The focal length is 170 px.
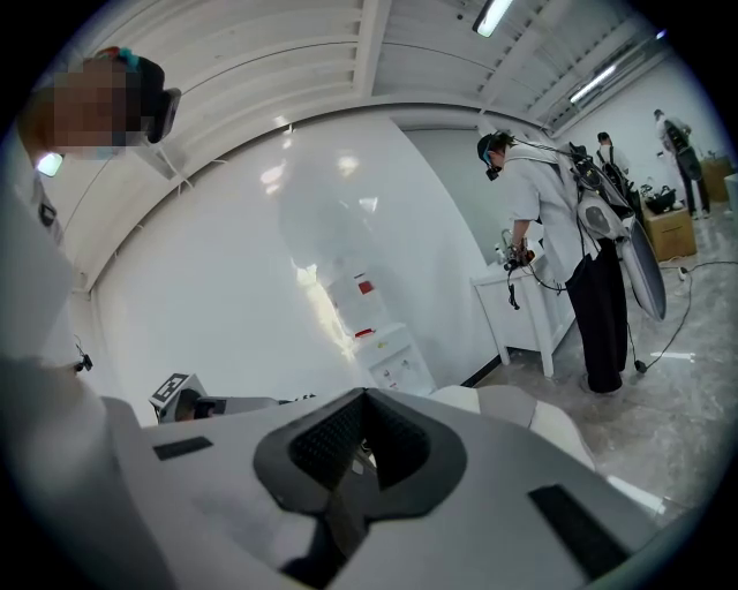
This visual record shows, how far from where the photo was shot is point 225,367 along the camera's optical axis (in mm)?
949

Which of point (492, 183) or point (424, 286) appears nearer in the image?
point (424, 286)

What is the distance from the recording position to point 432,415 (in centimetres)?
7.0

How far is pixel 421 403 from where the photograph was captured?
8.4 cm

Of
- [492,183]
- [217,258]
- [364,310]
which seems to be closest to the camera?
[364,310]

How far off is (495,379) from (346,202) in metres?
1.755

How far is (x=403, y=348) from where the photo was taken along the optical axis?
0.801 m

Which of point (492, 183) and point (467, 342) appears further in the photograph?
point (492, 183)

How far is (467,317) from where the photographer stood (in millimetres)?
1208

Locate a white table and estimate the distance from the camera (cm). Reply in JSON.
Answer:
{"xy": [524, 304], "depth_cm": 87.5}

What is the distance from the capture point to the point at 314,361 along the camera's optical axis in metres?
1.042

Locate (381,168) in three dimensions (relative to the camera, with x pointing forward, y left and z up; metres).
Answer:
(1.197, -0.098, 1.045)

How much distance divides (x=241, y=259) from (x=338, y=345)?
0.865 meters

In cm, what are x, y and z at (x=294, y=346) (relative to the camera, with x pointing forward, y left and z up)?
(103.0, 46.3, -28.8)

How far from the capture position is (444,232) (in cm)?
122.9

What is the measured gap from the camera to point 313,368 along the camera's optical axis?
103.8cm

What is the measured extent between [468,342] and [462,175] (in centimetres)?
173.7

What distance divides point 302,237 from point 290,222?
0.491ft
